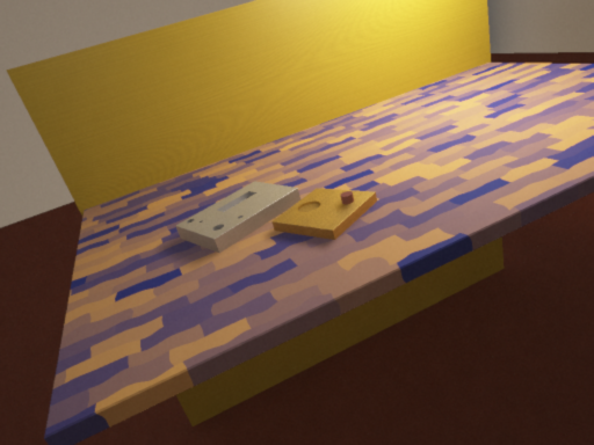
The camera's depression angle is 25°.
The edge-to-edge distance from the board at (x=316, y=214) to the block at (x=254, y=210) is 28 millimetres.
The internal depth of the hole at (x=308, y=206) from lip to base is 5 millimetres.
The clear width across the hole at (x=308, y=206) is 45 millimetres.
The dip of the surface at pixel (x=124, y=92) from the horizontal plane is 90°.
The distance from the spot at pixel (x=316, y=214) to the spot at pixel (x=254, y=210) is 132 millimetres.
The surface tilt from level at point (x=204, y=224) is 0°.
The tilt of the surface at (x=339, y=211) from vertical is 90°.
